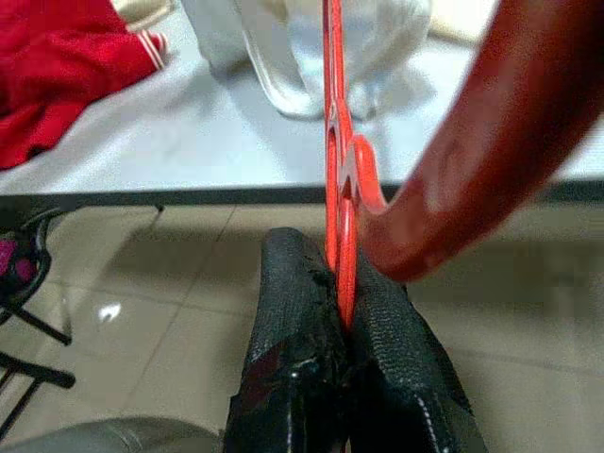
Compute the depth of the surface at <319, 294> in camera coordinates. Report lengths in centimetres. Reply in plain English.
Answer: The depth of the surface at <319, 294> is 6.7 centimetres.
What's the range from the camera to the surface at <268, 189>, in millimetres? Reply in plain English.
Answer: Seen from the camera, the surface at <268, 189> lies at a depth of 238 millimetres.
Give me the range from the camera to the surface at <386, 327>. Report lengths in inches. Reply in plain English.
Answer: Relative to the camera, the surface at <386, 327> sits at a depth of 2.5 inches.
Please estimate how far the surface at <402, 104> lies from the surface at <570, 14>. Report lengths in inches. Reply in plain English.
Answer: The 3D distance between the surface at <402, 104> and the surface at <570, 14> comes to 7.8 inches.
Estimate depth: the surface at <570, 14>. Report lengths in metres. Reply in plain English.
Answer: The depth of the surface at <570, 14> is 0.045 metres.
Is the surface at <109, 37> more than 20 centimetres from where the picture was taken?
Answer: yes
